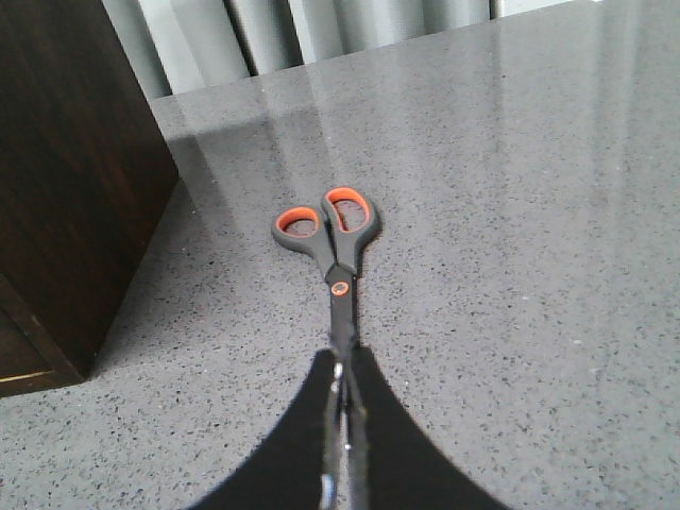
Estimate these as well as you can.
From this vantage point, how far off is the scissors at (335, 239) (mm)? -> 367 mm
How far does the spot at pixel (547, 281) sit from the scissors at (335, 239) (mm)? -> 142 mm
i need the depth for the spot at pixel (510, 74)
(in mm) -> 563 mm
